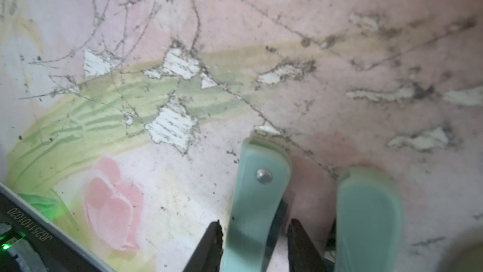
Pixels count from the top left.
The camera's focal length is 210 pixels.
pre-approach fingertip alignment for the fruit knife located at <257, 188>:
0.1 centimeters right, 2.2 centimeters up
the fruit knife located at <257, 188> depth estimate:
8.8 centimeters
